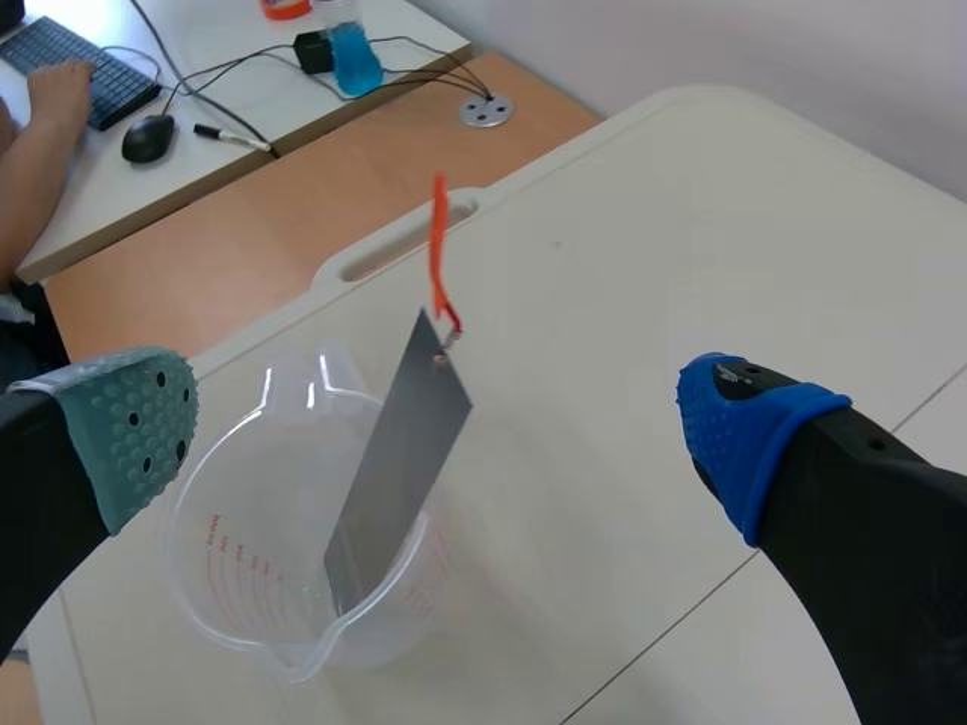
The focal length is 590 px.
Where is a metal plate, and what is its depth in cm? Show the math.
Location: (485, 114)
Endpoints: (459, 113), (512, 109)
Size in pixels = √((512 − 459)² + (113 − 109)²) = 53 px
Real size ≈ 7.4 cm
Depth = focal length × real size / size in pixels = 590 × 7.4 / 53 = 82.4 cm
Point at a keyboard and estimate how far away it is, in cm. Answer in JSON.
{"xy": [123, 89], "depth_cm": 90.4}
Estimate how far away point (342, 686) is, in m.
0.25
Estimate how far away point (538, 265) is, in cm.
36.4
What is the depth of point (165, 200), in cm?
77.5
